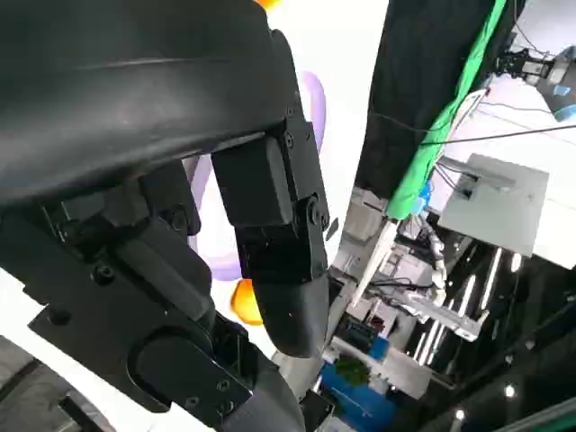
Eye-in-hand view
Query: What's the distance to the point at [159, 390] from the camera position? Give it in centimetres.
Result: 7.6 cm
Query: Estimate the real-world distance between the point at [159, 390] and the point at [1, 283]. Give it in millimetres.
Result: 166 mm
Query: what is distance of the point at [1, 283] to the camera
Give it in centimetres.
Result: 18.5 cm
